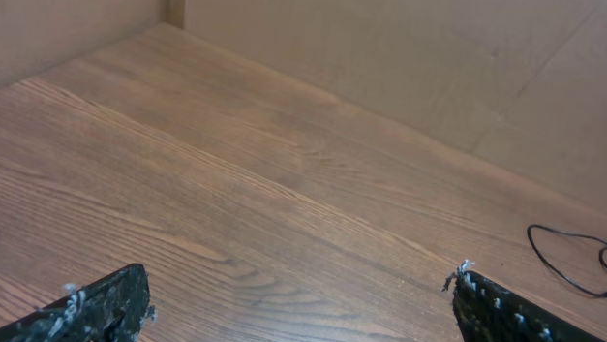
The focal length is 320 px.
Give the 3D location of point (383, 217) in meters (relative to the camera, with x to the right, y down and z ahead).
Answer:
(0.141, 0.081, 0.549)

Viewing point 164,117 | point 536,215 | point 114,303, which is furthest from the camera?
point 536,215

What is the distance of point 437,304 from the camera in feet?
1.496

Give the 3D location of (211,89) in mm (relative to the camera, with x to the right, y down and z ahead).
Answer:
(-195, -173, 671)

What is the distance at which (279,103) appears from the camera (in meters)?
0.708

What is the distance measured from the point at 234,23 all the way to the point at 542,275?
0.850m

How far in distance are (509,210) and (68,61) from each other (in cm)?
95.3

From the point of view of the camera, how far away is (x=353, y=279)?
447 millimetres

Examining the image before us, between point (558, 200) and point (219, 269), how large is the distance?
0.822 metres

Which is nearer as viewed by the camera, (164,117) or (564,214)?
(164,117)

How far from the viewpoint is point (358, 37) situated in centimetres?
71.6

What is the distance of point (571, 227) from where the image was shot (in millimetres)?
694

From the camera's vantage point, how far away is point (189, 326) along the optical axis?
346mm

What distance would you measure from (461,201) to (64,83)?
2.582 feet

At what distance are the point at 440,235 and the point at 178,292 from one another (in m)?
0.435

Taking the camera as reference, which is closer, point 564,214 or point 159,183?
point 159,183

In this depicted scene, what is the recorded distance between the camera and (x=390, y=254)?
497 mm

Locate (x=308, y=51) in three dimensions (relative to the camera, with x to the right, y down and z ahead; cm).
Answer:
(1.2, -29.1, 76.8)

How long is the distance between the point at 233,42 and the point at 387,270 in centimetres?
66.1

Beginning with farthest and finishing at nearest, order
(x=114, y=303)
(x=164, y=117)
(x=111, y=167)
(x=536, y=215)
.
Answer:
(x=536, y=215) > (x=164, y=117) > (x=111, y=167) > (x=114, y=303)

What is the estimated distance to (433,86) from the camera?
73.4 centimetres

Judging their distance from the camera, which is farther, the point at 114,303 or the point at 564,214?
the point at 564,214

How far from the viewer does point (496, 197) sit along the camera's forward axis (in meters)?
0.692
